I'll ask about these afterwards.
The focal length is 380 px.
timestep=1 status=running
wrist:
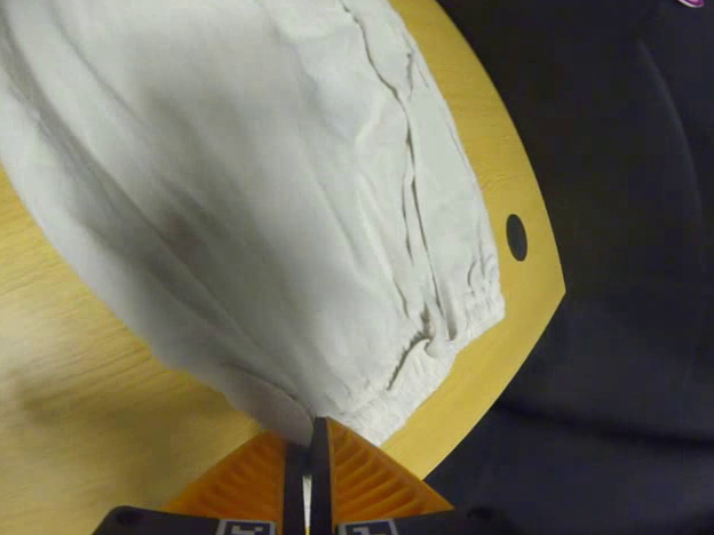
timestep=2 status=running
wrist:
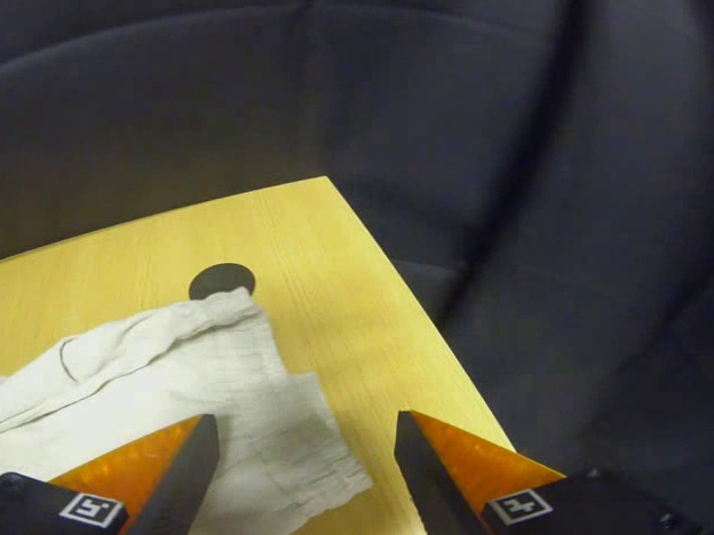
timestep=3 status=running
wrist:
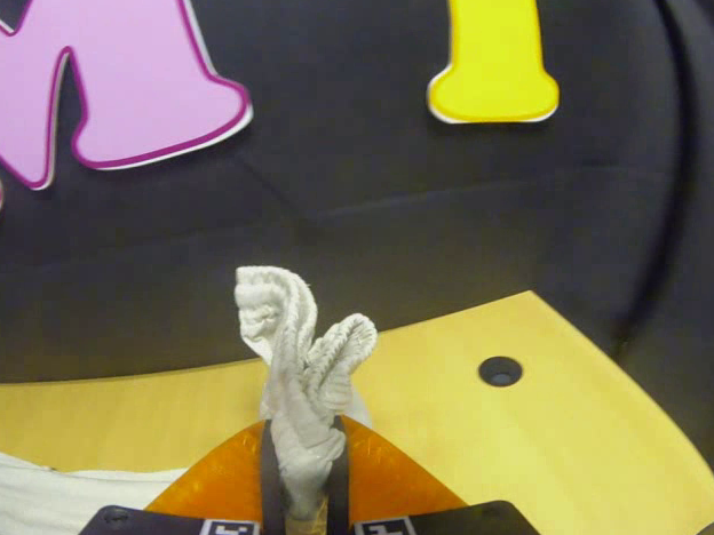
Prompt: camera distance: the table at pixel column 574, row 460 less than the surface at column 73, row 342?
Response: Yes

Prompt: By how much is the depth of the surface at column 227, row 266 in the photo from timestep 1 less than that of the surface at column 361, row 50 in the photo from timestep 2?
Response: 11.4 centimeters

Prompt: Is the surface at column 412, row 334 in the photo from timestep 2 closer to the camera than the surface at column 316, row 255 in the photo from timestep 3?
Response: Yes

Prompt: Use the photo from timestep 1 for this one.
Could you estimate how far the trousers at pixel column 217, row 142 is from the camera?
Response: 15.6 centimeters

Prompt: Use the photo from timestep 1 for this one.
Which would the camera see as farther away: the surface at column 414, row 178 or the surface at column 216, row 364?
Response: The surface at column 414, row 178

